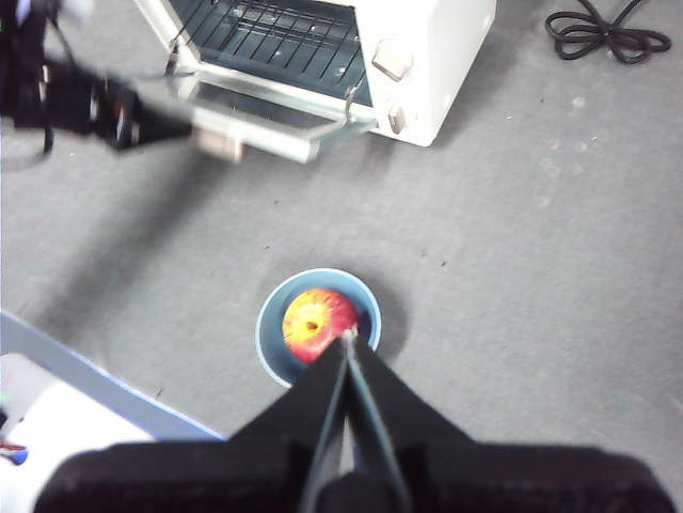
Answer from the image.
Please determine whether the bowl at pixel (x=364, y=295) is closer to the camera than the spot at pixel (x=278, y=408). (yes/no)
No

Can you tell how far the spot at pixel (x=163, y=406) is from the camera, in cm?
50.8

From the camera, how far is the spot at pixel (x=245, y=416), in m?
0.489

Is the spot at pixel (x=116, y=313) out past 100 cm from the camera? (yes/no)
No

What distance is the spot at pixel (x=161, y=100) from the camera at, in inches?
17.7

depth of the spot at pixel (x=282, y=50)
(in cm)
62.0

